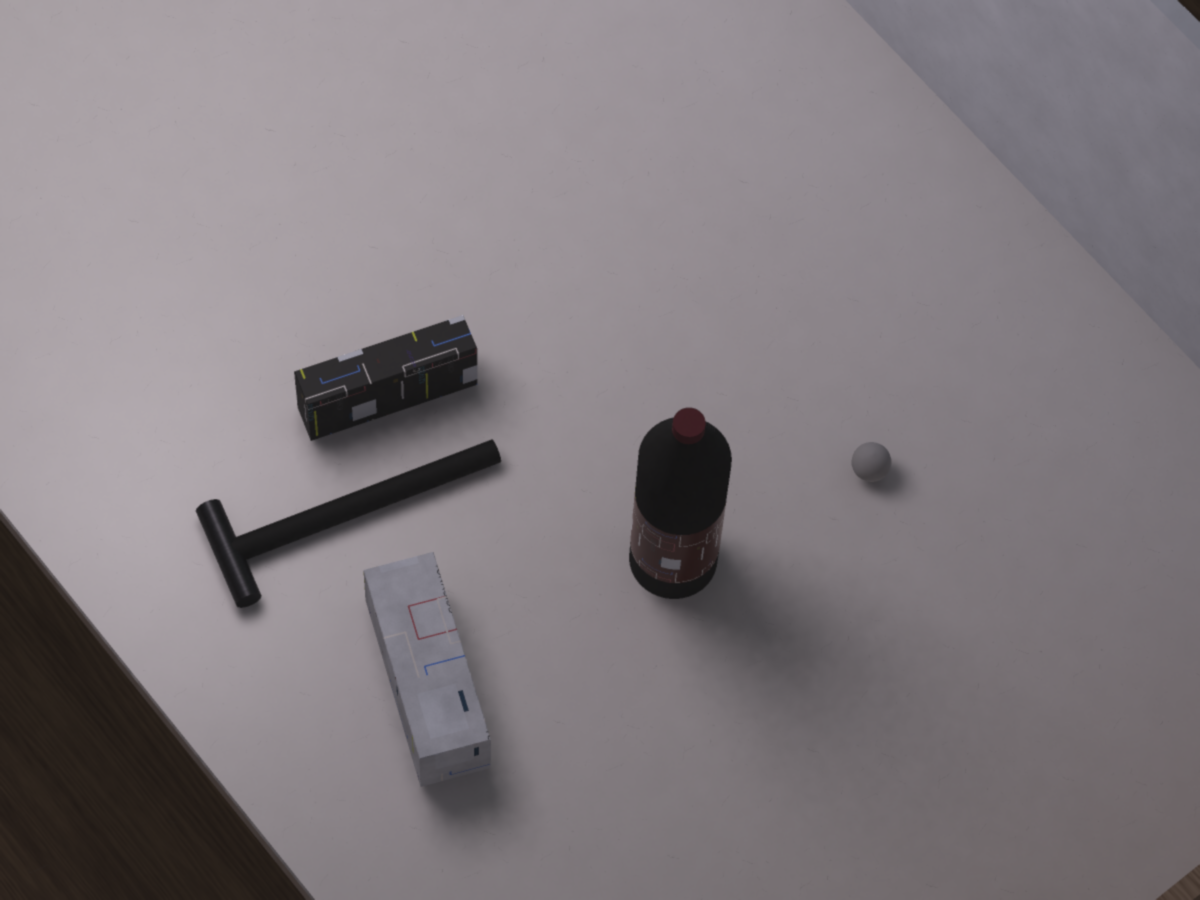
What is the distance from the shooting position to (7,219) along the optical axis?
3.873 meters

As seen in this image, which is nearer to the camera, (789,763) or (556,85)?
(789,763)

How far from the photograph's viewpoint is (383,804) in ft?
11.855

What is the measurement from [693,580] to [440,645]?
0.263 metres

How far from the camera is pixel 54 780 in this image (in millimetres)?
4519

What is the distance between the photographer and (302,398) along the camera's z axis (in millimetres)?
3722

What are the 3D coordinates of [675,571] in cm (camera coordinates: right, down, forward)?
(7.3, 11.8, 365.2)

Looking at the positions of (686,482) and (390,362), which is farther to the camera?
(390,362)

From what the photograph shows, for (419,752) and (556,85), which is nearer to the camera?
(419,752)

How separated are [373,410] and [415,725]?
365 mm

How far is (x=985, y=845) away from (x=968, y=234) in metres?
0.667

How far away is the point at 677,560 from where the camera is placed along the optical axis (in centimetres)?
362.8

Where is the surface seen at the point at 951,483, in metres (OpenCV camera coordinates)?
(0.352, 0.034, 3.777)

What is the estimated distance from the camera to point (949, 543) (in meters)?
3.749

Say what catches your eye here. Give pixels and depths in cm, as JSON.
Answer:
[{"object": "hammer", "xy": [326, 515], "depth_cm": 371.4}, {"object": "bottle", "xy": [679, 505], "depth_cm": 351.3}]

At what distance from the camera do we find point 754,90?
13.009 feet

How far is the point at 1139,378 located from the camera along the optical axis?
383.4cm

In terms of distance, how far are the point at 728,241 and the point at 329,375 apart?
0.458m
